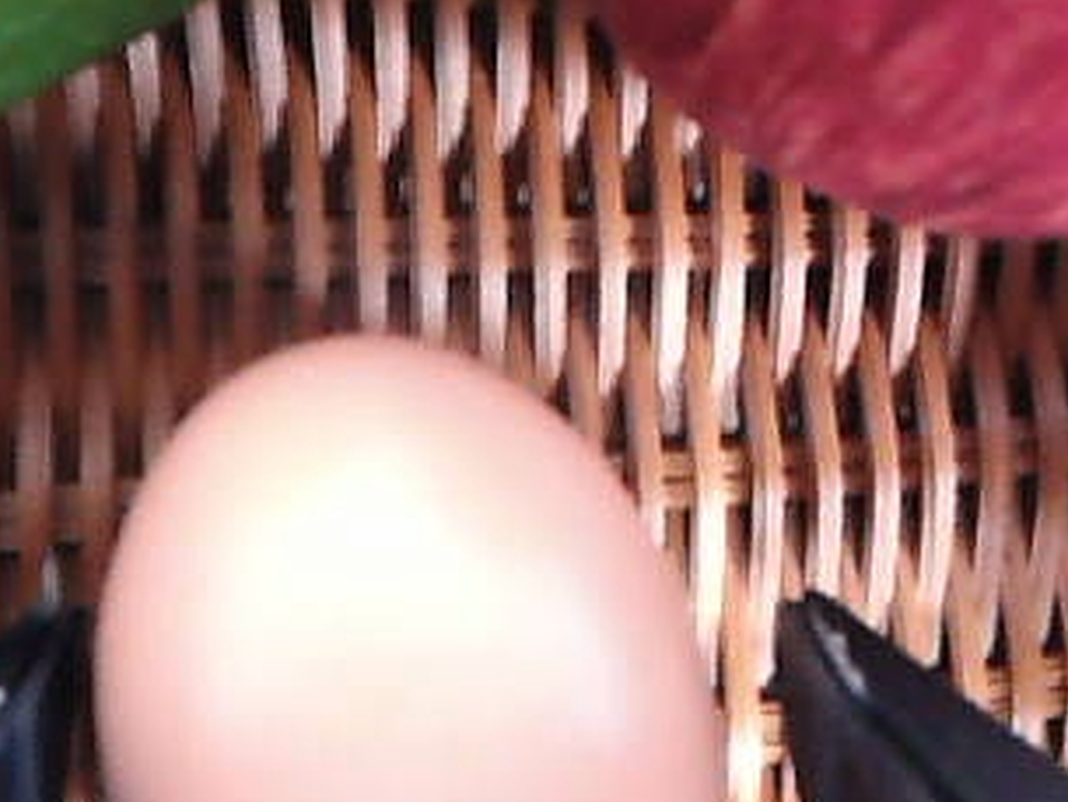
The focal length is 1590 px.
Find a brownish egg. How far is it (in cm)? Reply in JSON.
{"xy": [414, 737], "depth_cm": 10.2}
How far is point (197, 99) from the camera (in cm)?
13.7
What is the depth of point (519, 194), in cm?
14.2
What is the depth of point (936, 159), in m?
0.095
